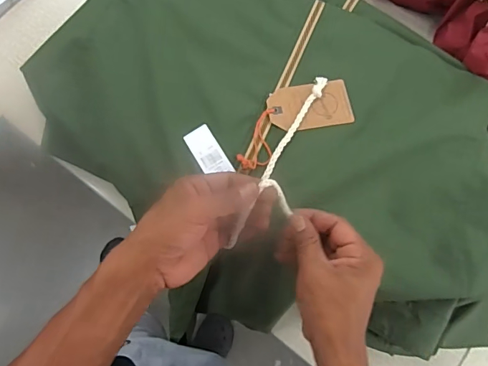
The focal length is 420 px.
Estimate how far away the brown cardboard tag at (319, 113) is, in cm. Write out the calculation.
Opposite edges: (267, 112), (350, 101)
Physical size ≈ 10.1 cm
Apparent size = √((350 - 267)² + (112 - 101)²) = 84 px
Depth = focal length × physical size / apparent size = 420 × 10.1 / 84 = 50.5 cm
